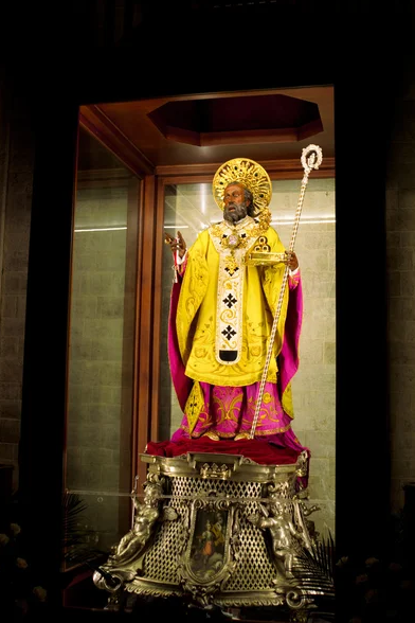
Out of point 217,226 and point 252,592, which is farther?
point 217,226

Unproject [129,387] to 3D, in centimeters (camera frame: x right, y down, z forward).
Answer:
(-51, 49, 513)

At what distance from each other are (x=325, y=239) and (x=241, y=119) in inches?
37.2

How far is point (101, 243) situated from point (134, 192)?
26.6 inches

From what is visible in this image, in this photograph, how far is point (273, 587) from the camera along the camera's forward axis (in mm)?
3682

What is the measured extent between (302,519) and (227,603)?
593 millimetres

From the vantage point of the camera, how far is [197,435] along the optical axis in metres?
4.38

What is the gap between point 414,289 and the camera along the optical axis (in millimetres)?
3612

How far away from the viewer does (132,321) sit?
5192 mm

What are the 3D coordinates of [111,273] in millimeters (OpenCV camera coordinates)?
(-601, -236, 4923)

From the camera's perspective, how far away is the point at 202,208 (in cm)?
536

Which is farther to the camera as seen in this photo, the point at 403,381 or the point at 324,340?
the point at 324,340

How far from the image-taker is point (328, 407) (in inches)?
197

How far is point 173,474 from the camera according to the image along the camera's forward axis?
3973mm

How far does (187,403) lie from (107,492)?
2.28ft

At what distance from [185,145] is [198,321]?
1.21 meters

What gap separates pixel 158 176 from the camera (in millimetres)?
5374

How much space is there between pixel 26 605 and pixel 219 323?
1.84 meters

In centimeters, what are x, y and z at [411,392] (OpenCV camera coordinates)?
(93, 37, 356)

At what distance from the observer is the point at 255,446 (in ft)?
13.4
